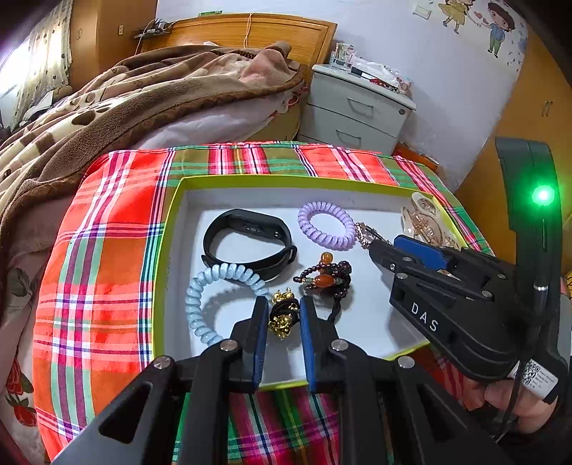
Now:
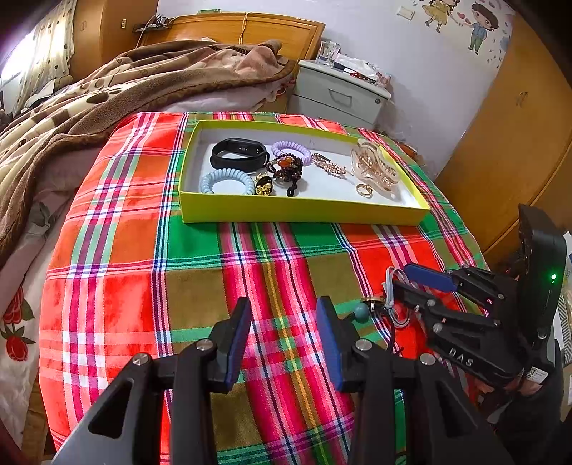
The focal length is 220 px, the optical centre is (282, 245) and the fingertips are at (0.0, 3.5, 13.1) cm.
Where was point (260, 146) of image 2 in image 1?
[281, 227]
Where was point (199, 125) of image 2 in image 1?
[184, 183]
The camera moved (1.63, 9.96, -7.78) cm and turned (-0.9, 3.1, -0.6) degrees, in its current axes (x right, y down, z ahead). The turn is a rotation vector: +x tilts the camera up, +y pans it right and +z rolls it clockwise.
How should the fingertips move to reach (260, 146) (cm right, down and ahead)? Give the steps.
Same point in image 1: (281, 227)
Lens distortion: too large to triangulate
Depth by eye ≈ 23.6 cm
Right of the camera ≈ -2.6 cm
Down from the camera ≈ -11.5 cm
Offset = (right, down, depth) − fingertips = (-2.6, -11.5, 23.6) − (0.0, 3.5, 13.1) = (-2.6, -15.0, 10.5) cm
Between the fingers? no
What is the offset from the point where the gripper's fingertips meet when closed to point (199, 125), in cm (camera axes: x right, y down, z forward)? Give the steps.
Same point in image 1: (184, 183)
Lens distortion: too large to triangulate
Depth by eye ≈ 22.9 cm
Right of the camera ≈ -10.3 cm
Down from the camera ≈ -14.9 cm
Offset = (right, down, depth) − fingertips = (-10.3, -14.9, 22.9) − (0.0, 3.5, 13.1) = (-10.3, -18.4, 9.8) cm
Between the fingers? no
